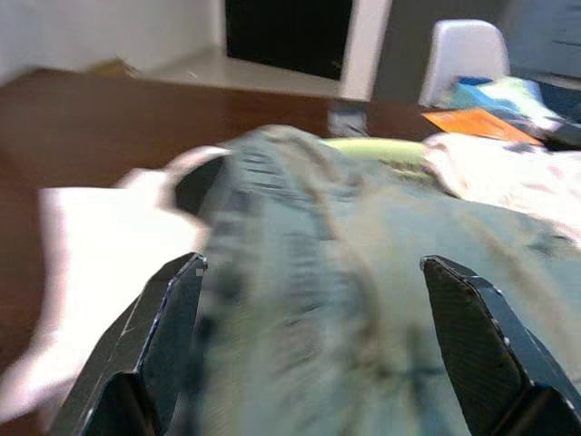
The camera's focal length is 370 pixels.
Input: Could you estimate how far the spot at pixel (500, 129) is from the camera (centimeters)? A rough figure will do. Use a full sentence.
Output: The range from the camera to the spot at pixel (500, 129) is 64 centimetres.
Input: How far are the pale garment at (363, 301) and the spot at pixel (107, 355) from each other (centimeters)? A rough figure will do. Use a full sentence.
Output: The Euclidean distance from the pale garment at (363, 301) to the spot at pixel (107, 355) measures 10 centimetres.
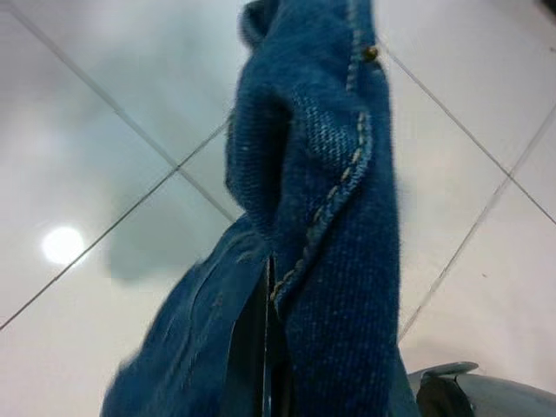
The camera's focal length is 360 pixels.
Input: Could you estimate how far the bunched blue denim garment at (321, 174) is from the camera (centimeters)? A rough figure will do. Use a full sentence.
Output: The range from the camera to the bunched blue denim garment at (321, 174) is 7 centimetres.
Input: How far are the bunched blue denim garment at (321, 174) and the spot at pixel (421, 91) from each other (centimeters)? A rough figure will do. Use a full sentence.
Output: The Euclidean distance from the bunched blue denim garment at (321, 174) to the spot at pixel (421, 91) measures 98 centimetres.
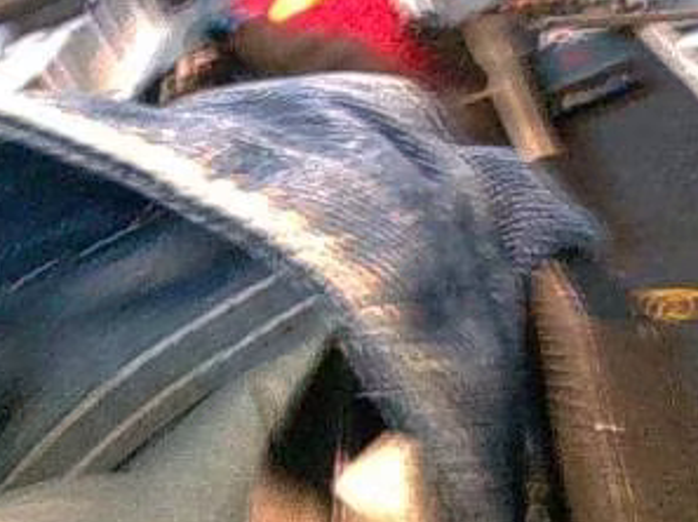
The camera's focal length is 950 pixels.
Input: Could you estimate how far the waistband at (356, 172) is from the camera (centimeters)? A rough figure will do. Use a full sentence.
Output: The range from the camera to the waistband at (356, 172) is 9 centimetres.
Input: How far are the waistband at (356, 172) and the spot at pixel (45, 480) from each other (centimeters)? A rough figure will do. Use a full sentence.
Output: The Euclidean distance from the waistband at (356, 172) to the spot at pixel (45, 480) measures 7 centimetres.
